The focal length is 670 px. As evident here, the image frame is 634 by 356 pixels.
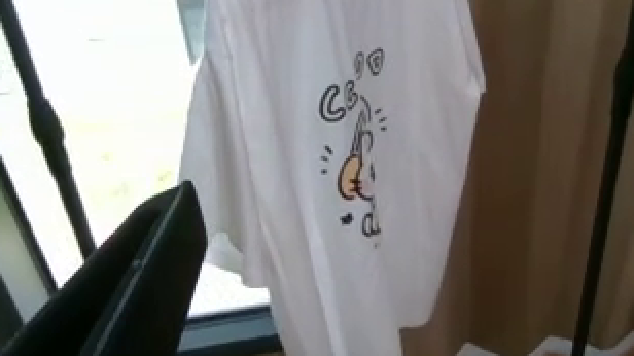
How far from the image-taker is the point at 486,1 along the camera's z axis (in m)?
1.036

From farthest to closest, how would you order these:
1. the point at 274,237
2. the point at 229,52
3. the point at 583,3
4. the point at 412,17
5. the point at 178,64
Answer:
the point at 178,64 → the point at 583,3 → the point at 412,17 → the point at 274,237 → the point at 229,52

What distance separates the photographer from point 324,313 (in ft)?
2.841

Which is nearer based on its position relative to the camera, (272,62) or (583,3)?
(272,62)

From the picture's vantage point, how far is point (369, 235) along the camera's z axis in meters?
0.857

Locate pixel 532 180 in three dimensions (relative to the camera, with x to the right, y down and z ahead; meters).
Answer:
(0.387, 0.003, 1.178)

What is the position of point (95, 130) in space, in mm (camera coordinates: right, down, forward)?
(-410, -86, 1351)

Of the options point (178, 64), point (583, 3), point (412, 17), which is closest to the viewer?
point (412, 17)

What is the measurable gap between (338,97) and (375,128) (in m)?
0.166

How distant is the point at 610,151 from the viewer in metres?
0.914

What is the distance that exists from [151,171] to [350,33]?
2.466ft

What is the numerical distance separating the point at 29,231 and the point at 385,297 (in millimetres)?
854

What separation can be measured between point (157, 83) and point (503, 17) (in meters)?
0.639

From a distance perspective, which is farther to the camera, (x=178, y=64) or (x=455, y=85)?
(x=178, y=64)

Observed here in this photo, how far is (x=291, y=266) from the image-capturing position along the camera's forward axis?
2.491 ft

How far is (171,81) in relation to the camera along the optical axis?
1.306 m

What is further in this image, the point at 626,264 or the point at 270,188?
the point at 626,264

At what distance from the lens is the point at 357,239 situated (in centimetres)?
84.6

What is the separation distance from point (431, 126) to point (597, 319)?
74.4cm

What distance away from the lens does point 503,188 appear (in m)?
1.231

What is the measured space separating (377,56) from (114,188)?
0.766 metres

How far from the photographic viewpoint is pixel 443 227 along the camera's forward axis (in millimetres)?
1084

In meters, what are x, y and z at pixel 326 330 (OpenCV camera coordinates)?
(0.014, 0.192, 0.845)
